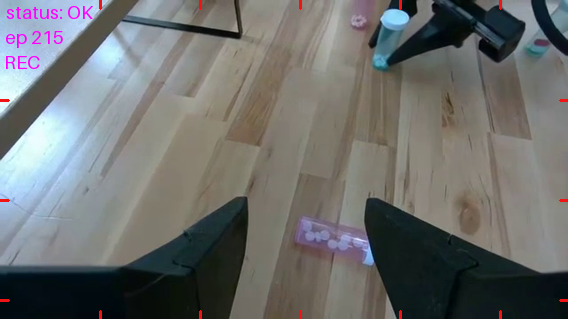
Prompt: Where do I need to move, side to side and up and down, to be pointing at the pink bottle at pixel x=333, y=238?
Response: 1.1 inches right and 3.4 inches down

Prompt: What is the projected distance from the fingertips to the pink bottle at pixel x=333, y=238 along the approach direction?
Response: 4.1 inches

